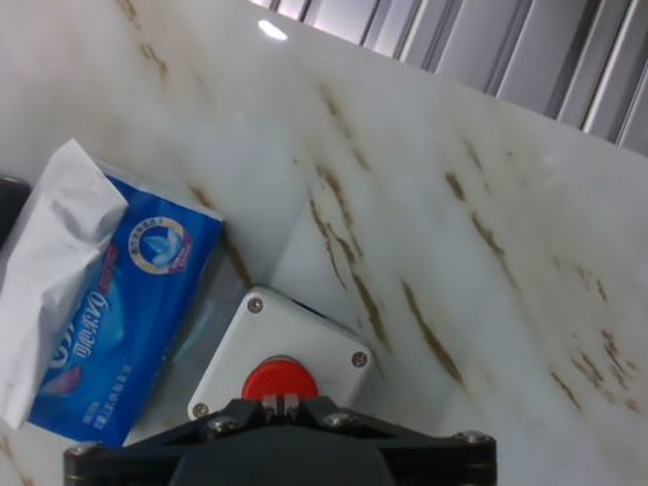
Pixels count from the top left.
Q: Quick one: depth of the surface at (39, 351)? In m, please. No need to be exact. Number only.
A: 0.29
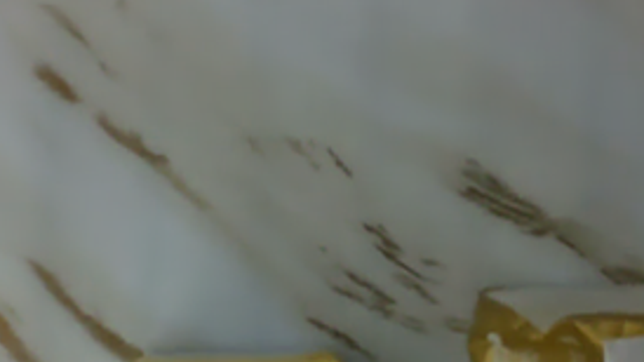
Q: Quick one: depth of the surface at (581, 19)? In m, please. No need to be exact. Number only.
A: 0.40
